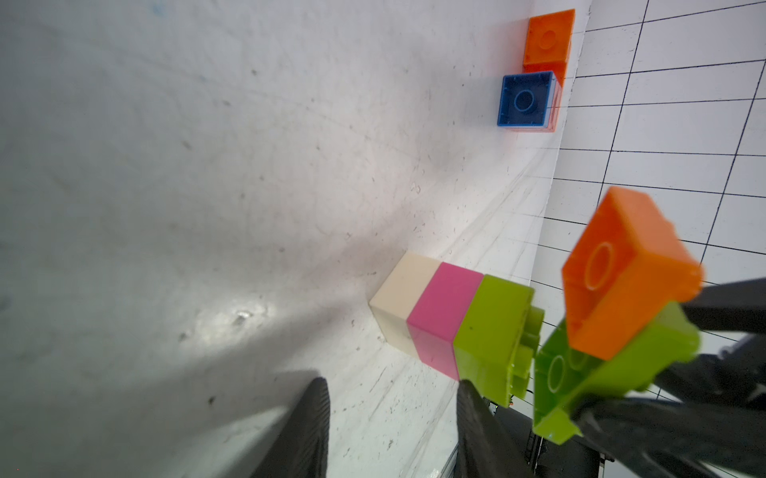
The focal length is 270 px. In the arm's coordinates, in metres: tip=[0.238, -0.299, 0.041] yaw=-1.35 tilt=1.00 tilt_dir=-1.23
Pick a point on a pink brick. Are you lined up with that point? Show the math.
Pink brick: pixel (435, 319)
Spot straight below the gripper: (346, 362)
Offset right in the image ≈ 0.020 m
Offset up in the image ≈ 0.018 m
Image right, in the arm's axes = (cos(yaw), sin(yaw)) = (cos(-1.35), sin(-1.35)) = (0.219, -0.976)
Image up, in the arm's axes = (-sin(yaw), cos(yaw)) = (0.976, 0.219)
Move = offset right · image right + offset up · image up = 0.020 · (0.219, -0.976) + 0.018 · (0.976, 0.219) = (0.022, -0.016) m
New position = tip + move = (0.238, -0.299) + (0.022, -0.016) = (0.260, -0.315) m
Distance to move = √(0.022² + (-0.016)²) = 0.027 m
Lined up (within 0.02 m)? 0.027 ≥ 0.02, so no
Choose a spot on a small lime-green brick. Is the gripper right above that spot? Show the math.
Small lime-green brick: pixel (496, 342)
Spot straight below the gripper: (346, 362)
Offset right in the image ≈ 0.020 m
Offset up in the image ≈ 0.018 m
Image right, in the arm's axes = (cos(yaw), sin(yaw)) = (cos(-1.35), sin(-1.35)) = (0.219, -0.976)
Image up, in the arm's axes = (-sin(yaw), cos(yaw)) = (0.976, 0.219)
Move = offset right · image right + offset up · image up = 0.020 · (0.219, -0.976) + 0.018 · (0.976, 0.219) = (0.022, -0.016) m
New position = tip + move = (0.238, -0.299) + (0.022, -0.016) = (0.260, -0.315) m
Distance to move = √(0.022² + (-0.016)²) = 0.027 m
Lined up (within 0.02 m)? 0.027 ≥ 0.02, so no
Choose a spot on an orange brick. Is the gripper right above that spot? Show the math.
Orange brick: pixel (631, 269)
Spot straight below the gripper: (346, 362)
Offset right in the image ≈ 0.010 m
Offset up in the image ≈ 0.055 m
Image right, in the arm's axes = (cos(yaw), sin(yaw)) = (cos(-1.35), sin(-1.35)) = (0.219, -0.976)
Image up, in the arm's axes = (-sin(yaw), cos(yaw)) = (0.976, 0.219)
Move = offset right · image right + offset up · image up = 0.010 · (0.219, -0.976) + 0.055 · (0.976, 0.219) = (0.056, 0.002) m
New position = tip + move = (0.238, -0.299) + (0.056, 0.002) = (0.294, -0.297) m
Distance to move = √(0.056² + 0.002²) = 0.056 m
Lined up (within 0.02 m)? 0.056 ≥ 0.02, so no
